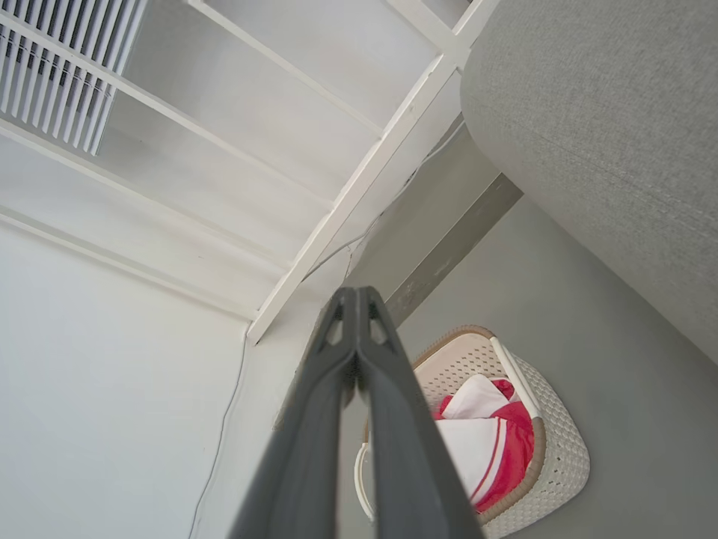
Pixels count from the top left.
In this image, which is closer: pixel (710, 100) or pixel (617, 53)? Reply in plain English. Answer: In this photo, of pixel (710, 100) and pixel (617, 53), the one closer to the camera is pixel (710, 100).
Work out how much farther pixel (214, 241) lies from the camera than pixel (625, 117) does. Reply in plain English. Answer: Measured from the camera, pixel (214, 241) sits behind pixel (625, 117) by 808 mm.
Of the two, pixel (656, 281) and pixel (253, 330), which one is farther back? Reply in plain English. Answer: When pixel (656, 281) and pixel (253, 330) are compared by camera distance, the farther is pixel (253, 330).
